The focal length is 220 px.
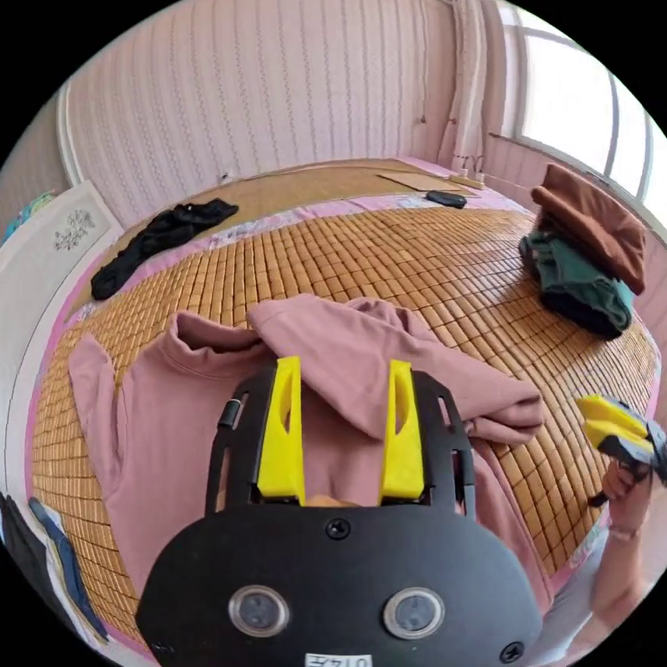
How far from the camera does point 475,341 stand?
0.299m

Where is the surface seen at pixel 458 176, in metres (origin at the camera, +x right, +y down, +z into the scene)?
(0.685, -0.926, 0.952)

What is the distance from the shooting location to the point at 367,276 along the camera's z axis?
1.340 feet

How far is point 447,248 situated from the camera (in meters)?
0.472

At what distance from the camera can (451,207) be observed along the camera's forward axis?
674mm

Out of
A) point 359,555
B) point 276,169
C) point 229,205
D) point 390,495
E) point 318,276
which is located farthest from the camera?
point 276,169

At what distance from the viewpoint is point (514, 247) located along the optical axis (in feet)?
1.638

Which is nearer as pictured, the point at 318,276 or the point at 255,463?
the point at 255,463

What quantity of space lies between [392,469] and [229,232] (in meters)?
0.760

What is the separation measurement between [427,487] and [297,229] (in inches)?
24.59

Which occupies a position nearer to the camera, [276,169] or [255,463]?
[255,463]

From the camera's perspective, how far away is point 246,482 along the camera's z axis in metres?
0.057

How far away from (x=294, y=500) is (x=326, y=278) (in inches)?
15.34

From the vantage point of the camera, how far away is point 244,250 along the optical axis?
52.6cm

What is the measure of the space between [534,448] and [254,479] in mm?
332

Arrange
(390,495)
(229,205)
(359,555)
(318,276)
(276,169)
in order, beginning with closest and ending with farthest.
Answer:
(359,555) < (390,495) < (318,276) < (229,205) < (276,169)

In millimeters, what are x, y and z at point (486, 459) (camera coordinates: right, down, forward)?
(180, 144, 188)

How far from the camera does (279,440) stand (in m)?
0.072

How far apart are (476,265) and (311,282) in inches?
14.86

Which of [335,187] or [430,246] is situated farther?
[335,187]

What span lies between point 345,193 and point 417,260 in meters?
0.530

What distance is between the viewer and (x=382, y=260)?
443mm

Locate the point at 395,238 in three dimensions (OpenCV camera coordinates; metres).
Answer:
(0.150, -0.237, 0.503)
